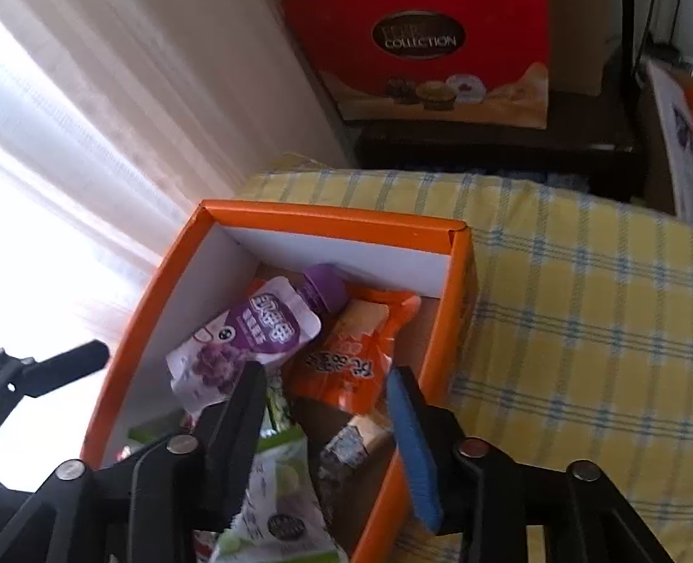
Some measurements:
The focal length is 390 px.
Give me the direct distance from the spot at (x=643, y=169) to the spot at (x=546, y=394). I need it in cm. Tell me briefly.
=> The distance of the spot at (x=643, y=169) from the spot at (x=546, y=394) is about 44.6 cm.
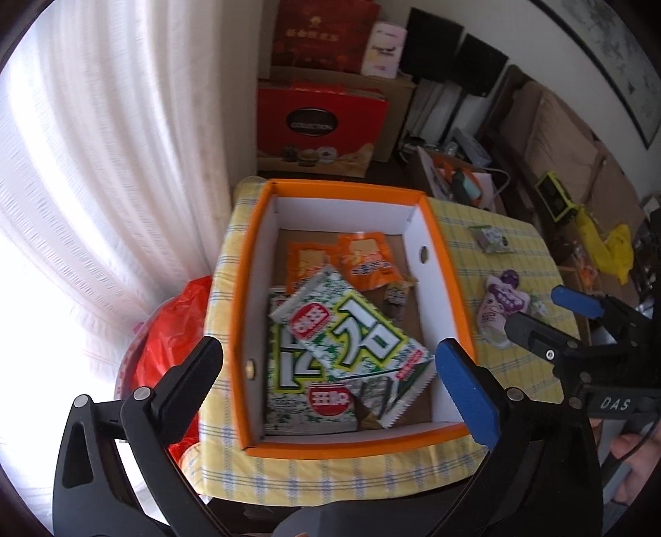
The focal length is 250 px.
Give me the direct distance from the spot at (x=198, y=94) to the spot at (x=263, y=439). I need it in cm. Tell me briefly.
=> The distance of the spot at (x=198, y=94) from the spot at (x=263, y=439) is about 29.5 cm.
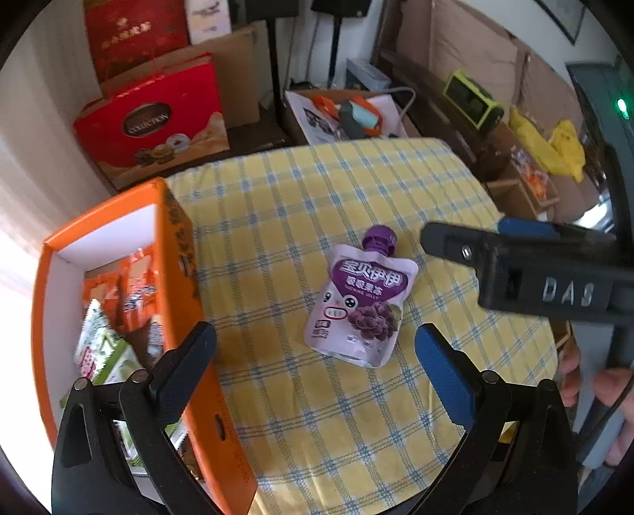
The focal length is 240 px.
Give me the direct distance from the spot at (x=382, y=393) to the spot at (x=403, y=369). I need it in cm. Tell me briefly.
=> The distance of the spot at (x=382, y=393) from the spot at (x=403, y=369) is about 2.6 cm.
